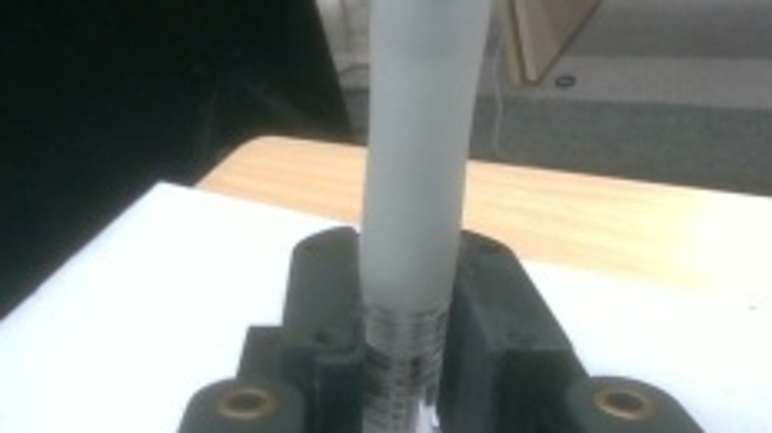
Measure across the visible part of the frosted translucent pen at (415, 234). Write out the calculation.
Actual span: about 1.0 cm
Edge pixels: (363, 230), (456, 238)
Span in the image = sqrt((456 - 363)^2 + (238 - 230)^2) = 93 px
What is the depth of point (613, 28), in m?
1.881
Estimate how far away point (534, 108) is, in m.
1.698
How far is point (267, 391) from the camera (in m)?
0.072
